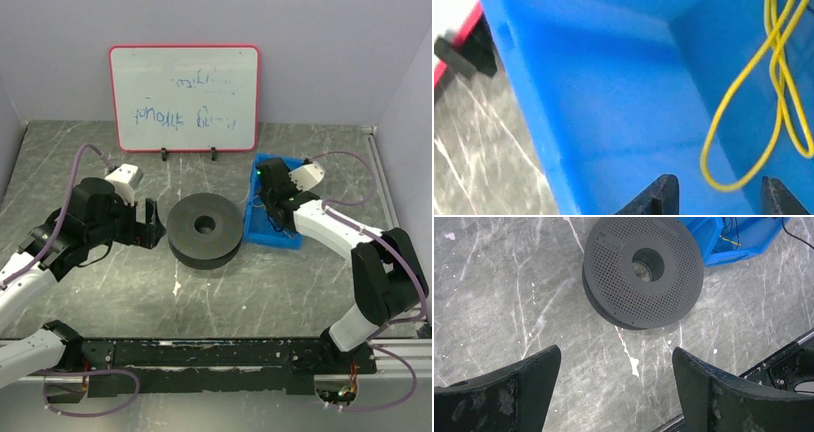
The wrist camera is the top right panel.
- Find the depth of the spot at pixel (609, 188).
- Close to 0.175 m.
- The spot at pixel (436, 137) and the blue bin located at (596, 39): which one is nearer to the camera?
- The blue bin located at (596, 39) is the nearer one.
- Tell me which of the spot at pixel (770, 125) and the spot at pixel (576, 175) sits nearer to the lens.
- The spot at pixel (576, 175) is closer.
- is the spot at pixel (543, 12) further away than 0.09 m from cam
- Yes.
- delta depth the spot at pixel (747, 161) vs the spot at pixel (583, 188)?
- The spot at pixel (747, 161) sits 0.068 m further back.
